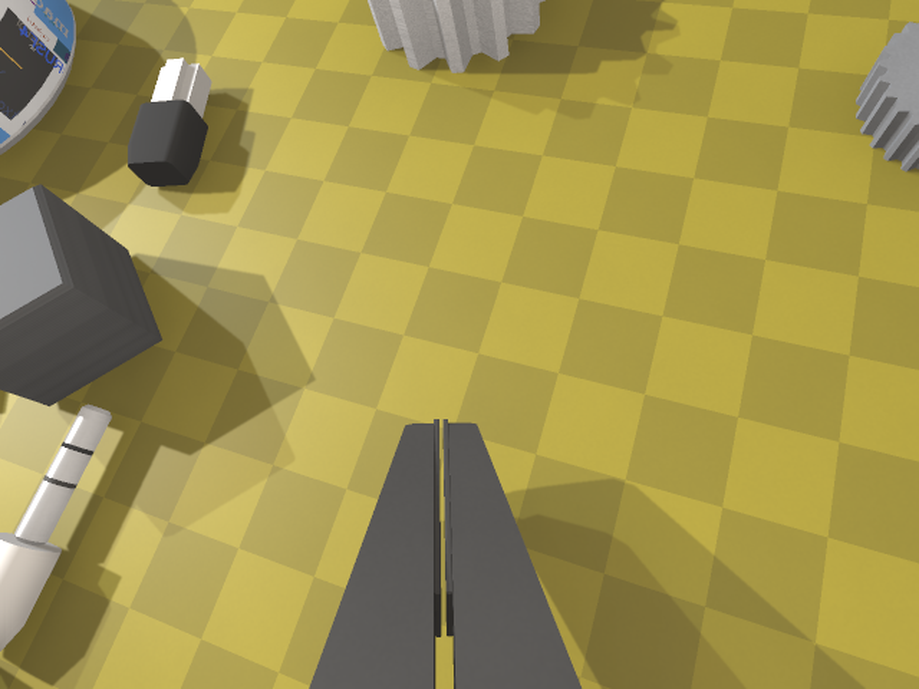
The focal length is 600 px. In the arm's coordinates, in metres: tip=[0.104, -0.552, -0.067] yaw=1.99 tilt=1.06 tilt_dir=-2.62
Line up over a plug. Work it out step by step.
Plug: pixel (49, 504)
Where the gripper would land if it went straight down: (454, 456)
Gap right in the picture: about -0.084 m
Gap up in the picture: about -0.006 m
Picture right, in the arm's axes = (cos(yaw), sin(yaw)) = (cos(1.99), sin(1.99)) = (-0.407, 0.913)
Picture up, in the arm's axes = (-sin(yaw), cos(yaw)) = (-0.913, -0.407)
Move = gap right * picture right + gap up * picture up = -0.084 * (-0.407, 0.913) + (-0.006) * (-0.913, -0.407) = (0.040, -0.074) m
Target = tip + move = (0.104, -0.552) + (0.040, -0.074) = (0.144, -0.626) m
Length of the move = sqrt(0.040^2 + (-0.074)^2) = 0.084 m
Lined up before moving (within 0.02 m)? 0.084 >= 0.02, so no
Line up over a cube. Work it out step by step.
Cube: pixel (65, 300)
Where the gripper would land if it went straight down: (454, 456)
Gap right in the picture: about -0.073 m
Gap up in the picture: about 0.030 m
Picture right, in the arm's axes = (cos(yaw), sin(yaw)) = (cos(1.99), sin(1.99)) = (-0.407, 0.913)
Picture up, in the arm's axes = (-sin(yaw), cos(yaw)) = (-0.913, -0.407)
Move = gap right * picture right + gap up * picture up = -0.073 * (-0.407, 0.913) + 0.030 * (-0.913, -0.407) = (0.002, -0.079) m
Target = tip + move = (0.104, -0.552) + (0.002, -0.079) = (0.106, -0.631) m
Length of the move = sqrt(0.002^2 + (-0.079)^2) = 0.079 m
Lined up before moving (within 0.02 m)? 0.079 >= 0.02, so no
